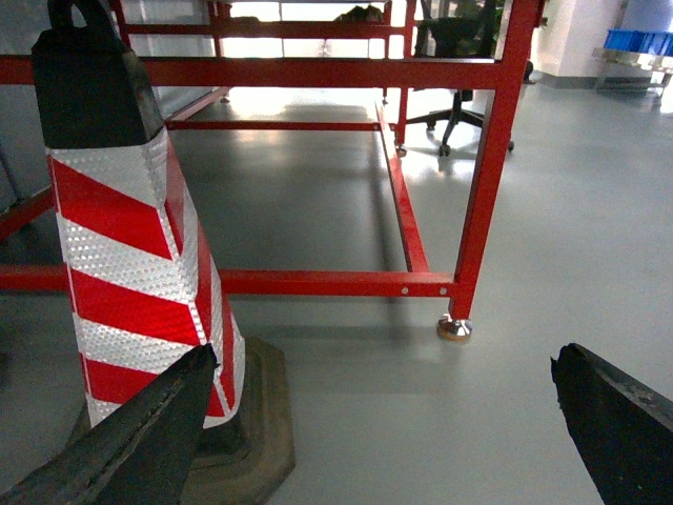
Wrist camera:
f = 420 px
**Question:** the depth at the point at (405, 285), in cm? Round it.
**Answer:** Somewhere near 89 cm.

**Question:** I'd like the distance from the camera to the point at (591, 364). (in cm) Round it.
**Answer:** Roughly 9 cm.

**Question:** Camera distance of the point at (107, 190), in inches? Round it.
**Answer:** About 18 in.

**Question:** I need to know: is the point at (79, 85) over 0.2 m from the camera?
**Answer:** yes

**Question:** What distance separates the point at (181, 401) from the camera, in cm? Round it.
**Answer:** Depth: 8 cm.

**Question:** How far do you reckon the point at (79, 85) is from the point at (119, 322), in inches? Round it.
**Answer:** Around 11 in, point to point.

